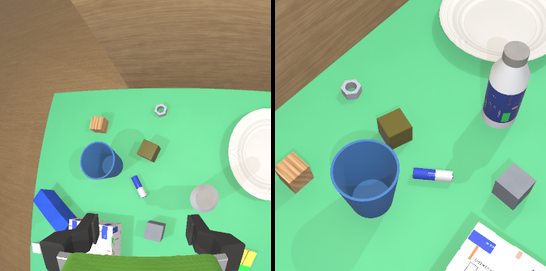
Nearer to camera: the plate at <269, 154>, or the cup at <100, 161>?
the plate

Report the point-to-point distance between the nut at <161, 107> and the bottle at <204, 198>. I need it in cm.
25.1 centimeters

Does the bottle at <204, 198> or the block at <149, 150> sit farther from the camera?
the block

How far is it from the battery at <138, 187> over to the spot at pixel <163, 145>? I need it in cm.
10.5 centimeters

How far away does the spot at pixel <66, 104> sit from the point where this was shot? I need it in cm.
55.8 centimeters

How far away from the viewer does the cube at <154, 231> sit? I need it in cm.
37.2 centimeters

Is the nut at <161, 107> in excess of 20 centimeters from the lens? (Y/N)
Y

Would the battery at <138, 187> be more than 90 centimeters from the camera in this shot? (Y/N)
N

